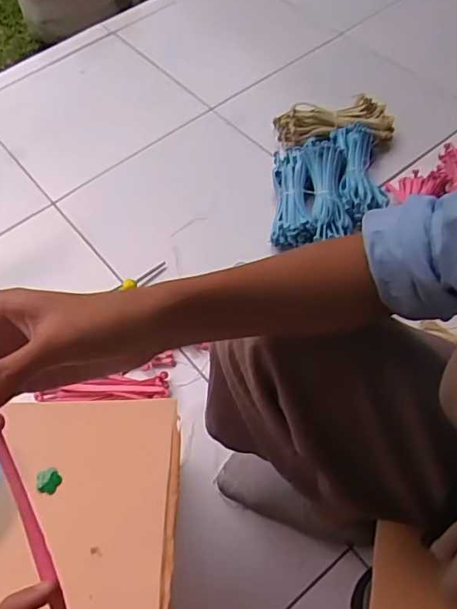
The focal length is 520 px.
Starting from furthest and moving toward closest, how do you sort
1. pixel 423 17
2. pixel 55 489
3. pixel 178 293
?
pixel 423 17, pixel 55 489, pixel 178 293

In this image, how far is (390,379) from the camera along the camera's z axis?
0.440 metres

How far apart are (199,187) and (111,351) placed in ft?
2.999

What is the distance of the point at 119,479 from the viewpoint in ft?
1.585

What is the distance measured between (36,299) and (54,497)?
0.925 ft

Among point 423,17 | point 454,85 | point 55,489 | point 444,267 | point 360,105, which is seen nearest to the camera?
point 444,267

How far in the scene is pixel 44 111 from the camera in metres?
1.130

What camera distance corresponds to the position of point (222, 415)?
0.570 metres

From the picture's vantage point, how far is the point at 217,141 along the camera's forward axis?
1102 millimetres

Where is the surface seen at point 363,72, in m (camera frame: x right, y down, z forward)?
(0.326, -0.561, 1.263)

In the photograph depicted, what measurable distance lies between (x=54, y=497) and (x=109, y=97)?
979mm

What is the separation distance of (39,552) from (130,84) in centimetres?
114.2

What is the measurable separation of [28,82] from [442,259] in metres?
1.096

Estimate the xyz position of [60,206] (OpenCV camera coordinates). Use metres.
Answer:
(-0.328, -0.191, 1.015)

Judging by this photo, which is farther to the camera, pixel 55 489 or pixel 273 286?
pixel 55 489

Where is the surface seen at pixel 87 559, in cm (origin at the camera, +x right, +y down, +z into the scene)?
(-12.3, 22.2, 45.0)

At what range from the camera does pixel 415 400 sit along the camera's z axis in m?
0.443

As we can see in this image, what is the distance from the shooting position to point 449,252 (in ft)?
1.075

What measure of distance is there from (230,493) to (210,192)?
27.04 inches

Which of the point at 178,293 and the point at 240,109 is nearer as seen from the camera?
the point at 178,293

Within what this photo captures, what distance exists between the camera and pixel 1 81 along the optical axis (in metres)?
1.158

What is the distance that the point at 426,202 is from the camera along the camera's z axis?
1.195 ft

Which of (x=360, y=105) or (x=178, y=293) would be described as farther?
(x=360, y=105)
